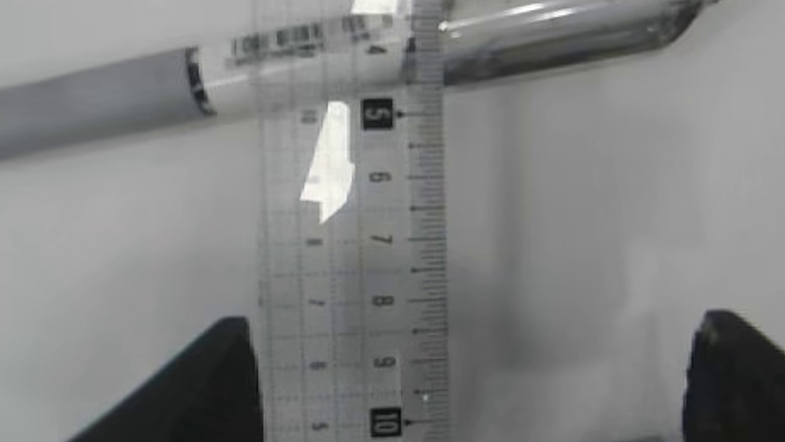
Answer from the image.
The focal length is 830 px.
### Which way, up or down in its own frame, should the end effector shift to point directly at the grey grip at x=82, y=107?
Up.

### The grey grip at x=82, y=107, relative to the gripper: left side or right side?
Left.

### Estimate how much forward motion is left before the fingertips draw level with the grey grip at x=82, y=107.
1 in.

